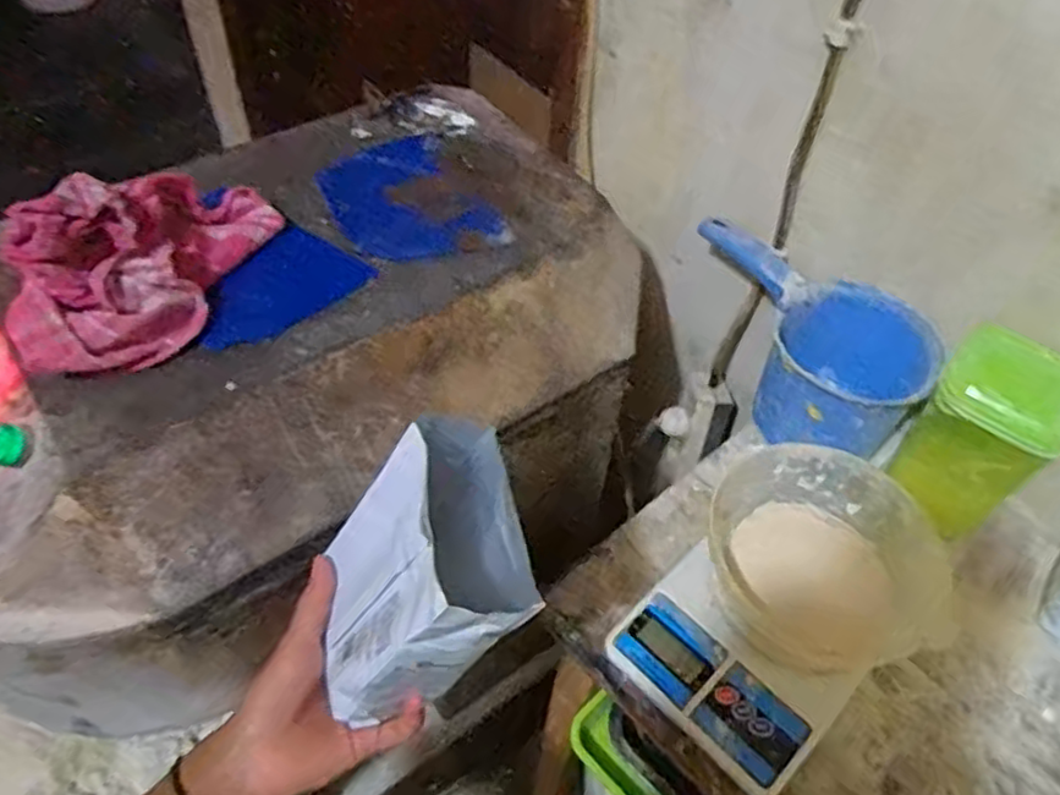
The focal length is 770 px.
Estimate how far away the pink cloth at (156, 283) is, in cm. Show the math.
Edges: (4, 224), (285, 224)
Real size ≈ 19.7 cm
Size in the image = 285 - 4 = 281 px
Depth = focal length * real size / size in the image = 770 * 19.7 / 281 = 54.0 cm
